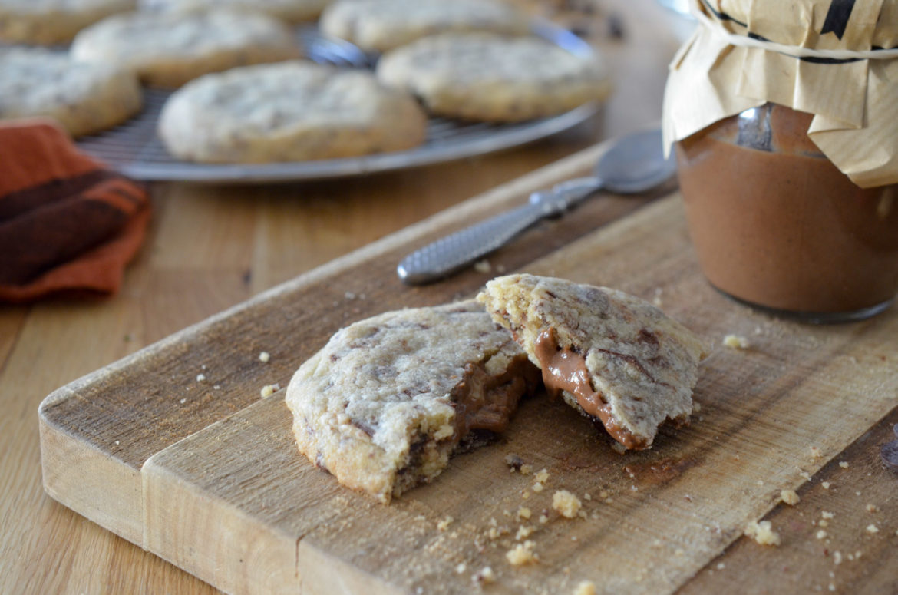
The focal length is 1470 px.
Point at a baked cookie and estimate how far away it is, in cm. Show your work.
Position in the image: (288, 116)
Edge pixels: (161, 117), (423, 112)
Size in the image = √((423 − 161)² + (117 − 112)²) = 262 px
Real size ≈ 10.3 cm
Distance = focal length × real size ÷ size in the image = 1470 × 10.3 ÷ 262 = 57.8 cm
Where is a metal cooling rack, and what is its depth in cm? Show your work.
Position in the image: (437, 143)
Edge pixels: (85, 151), (595, 104)
Size in the image = √((595 − 85)² + (151 − 104)²) = 512 px
Real size ≈ 20.9 cm
Distance = focal length × real size ÷ size in the image = 1470 × 20.9 ÷ 512 = 60.0 cm
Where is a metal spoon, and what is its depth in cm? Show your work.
Position in the image: (496, 232)
Edge pixels: (399, 275), (663, 151)
Size in the image = √((663 − 399)² + (275 − 151)²) = 292 px
Real size ≈ 10.0 cm
Distance = focal length × real size ÷ size in the image = 1470 × 10.0 ÷ 292 = 50.3 cm
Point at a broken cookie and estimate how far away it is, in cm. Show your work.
Position in the image: (406, 394)
Edge pixels: (296, 441), (519, 347)
Size in the image = √((519 − 296)² + (441 − 347)²) = 242 px
Real size ≈ 6.4 cm
Distance = focal length × real size ÷ size in the image = 1470 × 6.4 ÷ 242 = 38.9 cm
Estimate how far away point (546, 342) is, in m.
0.392
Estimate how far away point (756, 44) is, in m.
0.411
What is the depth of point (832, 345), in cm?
44.0
